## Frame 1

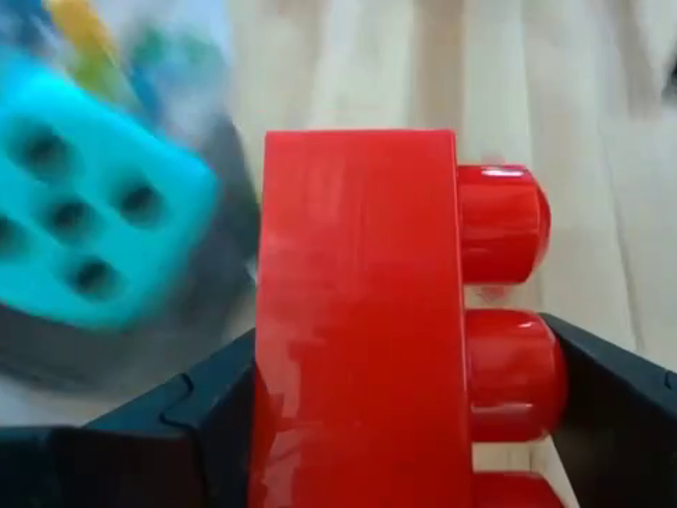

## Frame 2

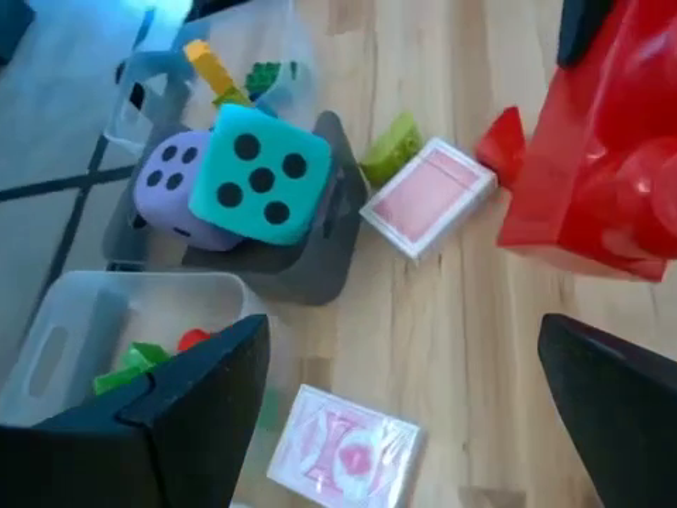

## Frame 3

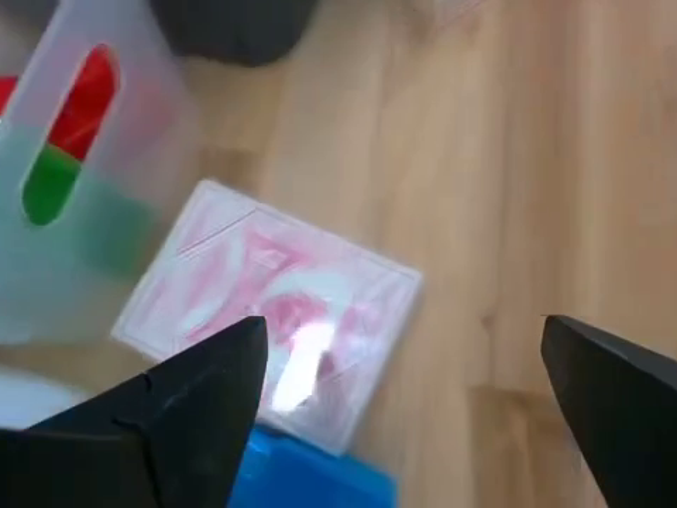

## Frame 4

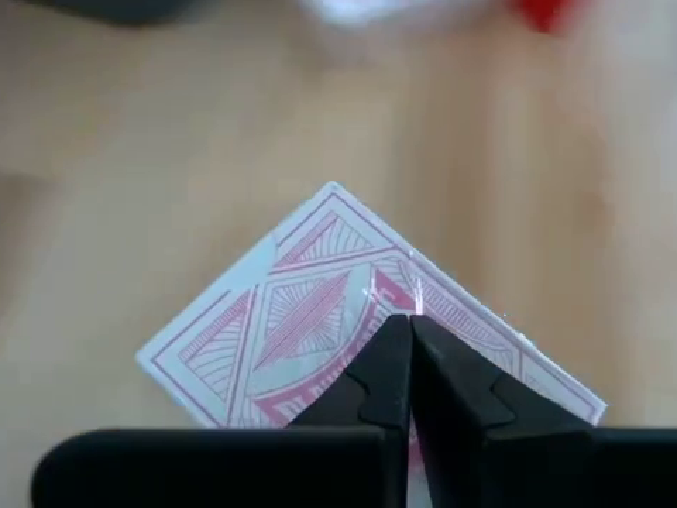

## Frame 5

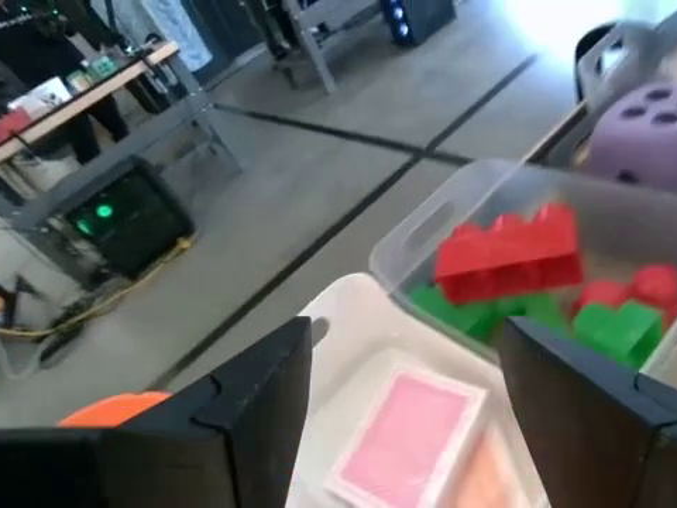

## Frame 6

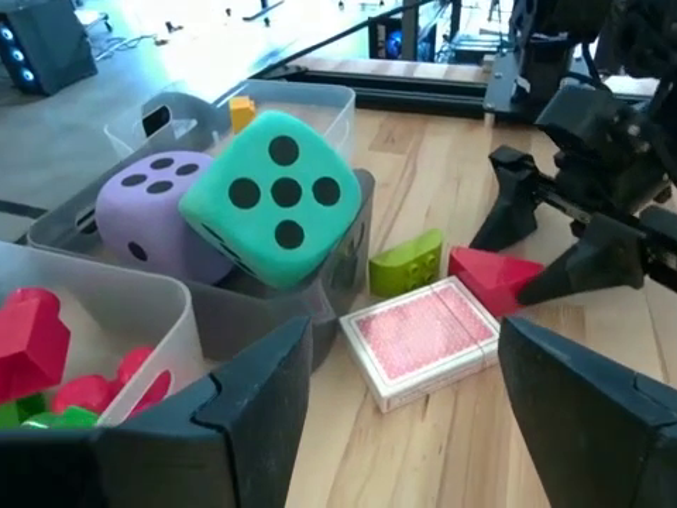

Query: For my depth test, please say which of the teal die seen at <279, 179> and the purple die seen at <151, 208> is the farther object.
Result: The purple die.
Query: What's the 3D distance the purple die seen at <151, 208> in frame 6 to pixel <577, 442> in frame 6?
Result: 28.1 cm.
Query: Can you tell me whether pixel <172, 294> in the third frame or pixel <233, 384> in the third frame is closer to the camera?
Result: Pixel <233, 384> in the third frame.
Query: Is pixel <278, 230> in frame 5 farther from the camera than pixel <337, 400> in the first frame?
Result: Yes.
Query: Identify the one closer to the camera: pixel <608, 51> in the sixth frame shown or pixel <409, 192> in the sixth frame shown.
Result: Pixel <608, 51> in the sixth frame shown.
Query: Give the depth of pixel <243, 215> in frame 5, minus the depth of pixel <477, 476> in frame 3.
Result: 250.0 cm.
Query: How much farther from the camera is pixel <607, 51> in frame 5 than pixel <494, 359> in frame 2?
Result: 15.4 cm.
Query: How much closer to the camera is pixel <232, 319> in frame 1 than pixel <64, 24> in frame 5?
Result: 242.0 cm.
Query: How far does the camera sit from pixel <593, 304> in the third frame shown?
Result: 16.2 cm.
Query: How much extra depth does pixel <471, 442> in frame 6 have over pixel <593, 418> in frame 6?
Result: 17.9 cm.
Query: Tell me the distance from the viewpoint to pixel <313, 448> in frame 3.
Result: 14.4 cm.
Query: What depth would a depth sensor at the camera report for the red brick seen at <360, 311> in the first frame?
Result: 7.8 cm.
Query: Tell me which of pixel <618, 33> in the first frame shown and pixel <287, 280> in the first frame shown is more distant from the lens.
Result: Pixel <618, 33> in the first frame shown.
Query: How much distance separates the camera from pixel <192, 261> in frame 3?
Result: 16.8 cm.
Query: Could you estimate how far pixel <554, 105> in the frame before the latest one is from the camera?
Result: 210.5 cm.
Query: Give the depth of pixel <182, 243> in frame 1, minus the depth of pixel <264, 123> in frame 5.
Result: -342.0 cm.
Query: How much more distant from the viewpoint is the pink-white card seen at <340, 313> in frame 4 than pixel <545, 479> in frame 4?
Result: 6.9 cm.
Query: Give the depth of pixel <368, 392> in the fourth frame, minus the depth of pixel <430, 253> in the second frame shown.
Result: -28.4 cm.
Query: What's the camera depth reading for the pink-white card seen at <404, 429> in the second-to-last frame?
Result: 27.7 cm.
